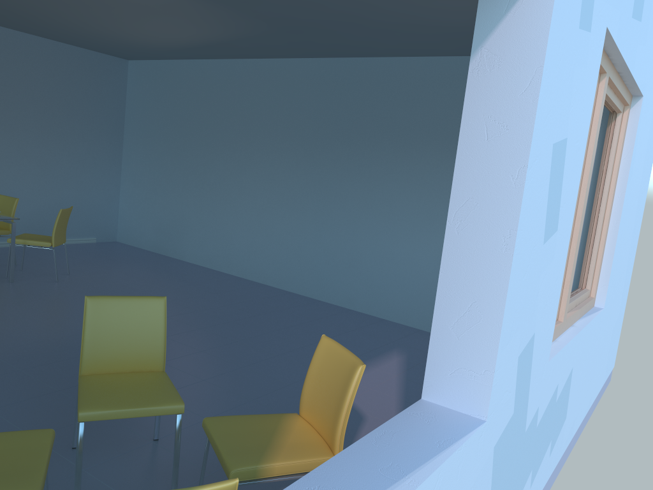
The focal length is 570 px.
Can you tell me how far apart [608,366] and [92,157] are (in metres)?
6.48

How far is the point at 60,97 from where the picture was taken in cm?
700

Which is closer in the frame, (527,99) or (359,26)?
(527,99)

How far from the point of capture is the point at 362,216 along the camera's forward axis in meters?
5.54

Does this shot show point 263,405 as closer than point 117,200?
Yes

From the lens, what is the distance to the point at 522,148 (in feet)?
4.90

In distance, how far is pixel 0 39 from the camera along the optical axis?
6.31m

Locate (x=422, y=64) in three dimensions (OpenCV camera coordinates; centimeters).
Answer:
(90, -170, 533)

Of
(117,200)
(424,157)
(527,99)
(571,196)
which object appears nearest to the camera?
(527,99)

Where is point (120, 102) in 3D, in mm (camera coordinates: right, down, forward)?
(-2809, -1940, 7699)

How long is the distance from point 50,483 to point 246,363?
65.5 inches

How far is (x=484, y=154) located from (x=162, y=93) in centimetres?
651

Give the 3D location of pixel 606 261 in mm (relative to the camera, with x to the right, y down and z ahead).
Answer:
(1693, 102, 3416)

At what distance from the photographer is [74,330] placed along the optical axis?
13.4 ft

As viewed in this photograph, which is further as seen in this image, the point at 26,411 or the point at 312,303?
the point at 312,303

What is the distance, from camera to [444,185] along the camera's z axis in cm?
511

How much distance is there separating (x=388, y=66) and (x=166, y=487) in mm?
4399

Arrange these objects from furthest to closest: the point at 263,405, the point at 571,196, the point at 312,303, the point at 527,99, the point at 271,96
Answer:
the point at 271,96
the point at 312,303
the point at 263,405
the point at 571,196
the point at 527,99

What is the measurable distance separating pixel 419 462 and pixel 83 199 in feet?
23.5

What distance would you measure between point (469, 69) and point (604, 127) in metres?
2.24

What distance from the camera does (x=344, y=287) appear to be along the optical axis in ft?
18.7

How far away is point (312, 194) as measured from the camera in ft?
19.3

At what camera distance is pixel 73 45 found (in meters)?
7.02
